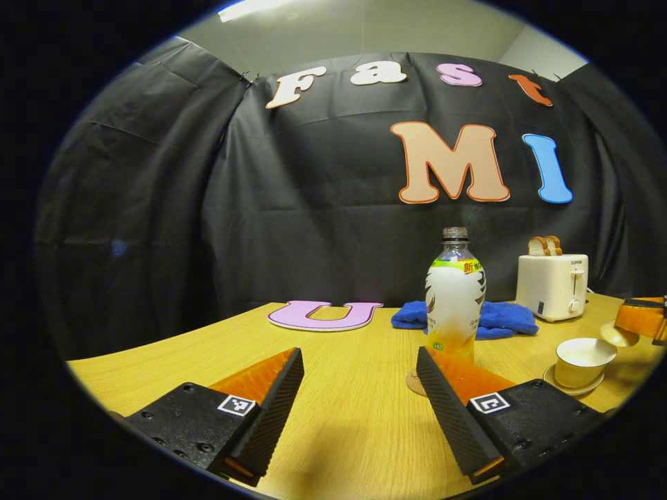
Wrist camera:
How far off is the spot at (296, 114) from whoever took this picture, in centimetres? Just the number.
75.7

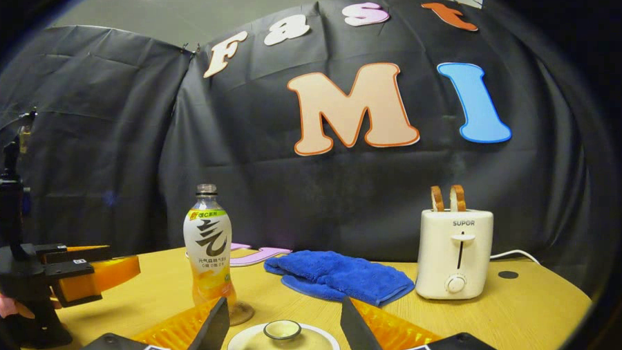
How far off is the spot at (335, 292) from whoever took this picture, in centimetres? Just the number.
36.0

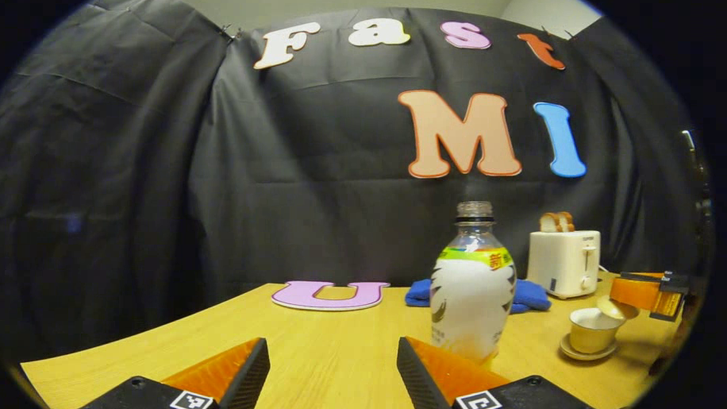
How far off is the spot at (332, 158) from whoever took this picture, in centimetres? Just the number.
80.2

